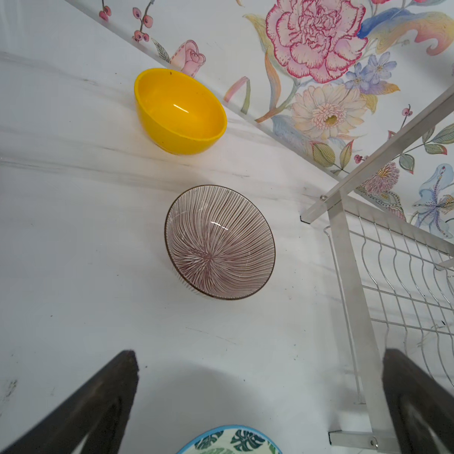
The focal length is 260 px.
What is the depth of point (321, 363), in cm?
30.5
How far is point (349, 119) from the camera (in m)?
0.498
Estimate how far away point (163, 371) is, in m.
0.221
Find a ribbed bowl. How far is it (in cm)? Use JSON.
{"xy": [220, 240], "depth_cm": 29.3}
